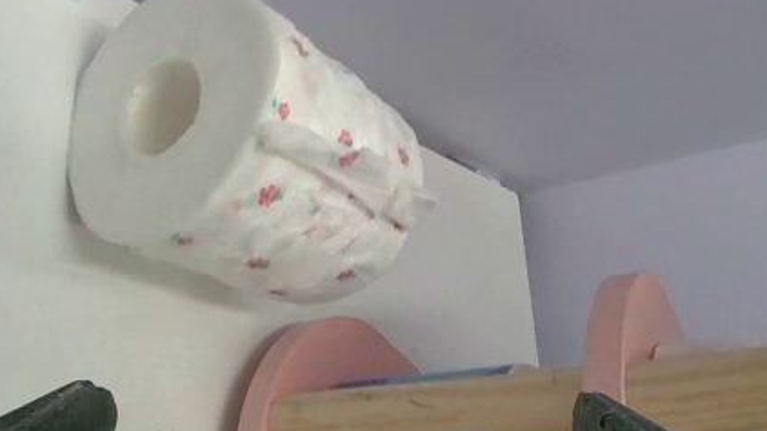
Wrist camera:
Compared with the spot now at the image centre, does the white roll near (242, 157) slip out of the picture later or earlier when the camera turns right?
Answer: Earlier.
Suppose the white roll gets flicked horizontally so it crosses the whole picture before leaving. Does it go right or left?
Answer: Right.
